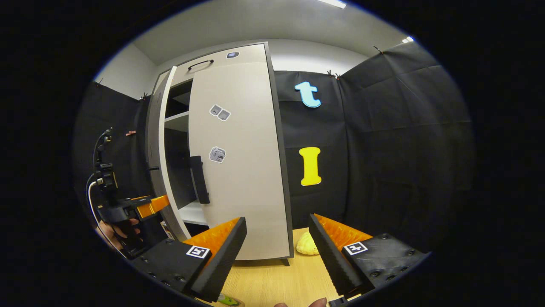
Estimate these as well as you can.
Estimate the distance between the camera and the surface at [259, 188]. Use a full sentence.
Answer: From the viewpoint of this photo, the surface at [259, 188] is 36.7cm away.
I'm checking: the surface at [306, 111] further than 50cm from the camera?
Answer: yes
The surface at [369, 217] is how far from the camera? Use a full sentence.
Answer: The surface at [369, 217] lies at roughly 78.1cm from the camera.
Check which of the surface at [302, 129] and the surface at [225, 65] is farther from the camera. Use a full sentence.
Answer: Of the surface at [302, 129] and the surface at [225, 65], the one with the larger depth is the surface at [302, 129].
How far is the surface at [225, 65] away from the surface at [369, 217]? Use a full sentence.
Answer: In the real scene, the surface at [225, 65] and the surface at [369, 217] are separated by 137.7cm, point to point.
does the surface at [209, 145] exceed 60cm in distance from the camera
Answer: no
